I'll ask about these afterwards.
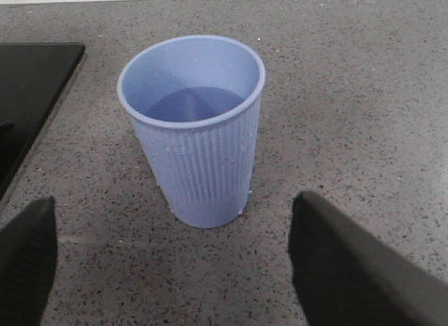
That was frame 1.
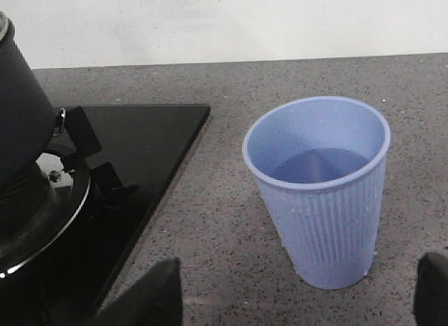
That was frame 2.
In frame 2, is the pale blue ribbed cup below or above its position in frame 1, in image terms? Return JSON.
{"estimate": "below"}

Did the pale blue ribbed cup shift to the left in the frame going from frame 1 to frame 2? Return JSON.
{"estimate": "no"}

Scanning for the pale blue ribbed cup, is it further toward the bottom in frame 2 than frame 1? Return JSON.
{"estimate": "yes"}

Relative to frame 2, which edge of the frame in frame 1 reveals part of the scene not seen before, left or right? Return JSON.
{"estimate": "right"}

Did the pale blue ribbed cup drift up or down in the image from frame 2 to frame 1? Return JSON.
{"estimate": "up"}

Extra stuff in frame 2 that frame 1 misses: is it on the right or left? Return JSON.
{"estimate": "left"}

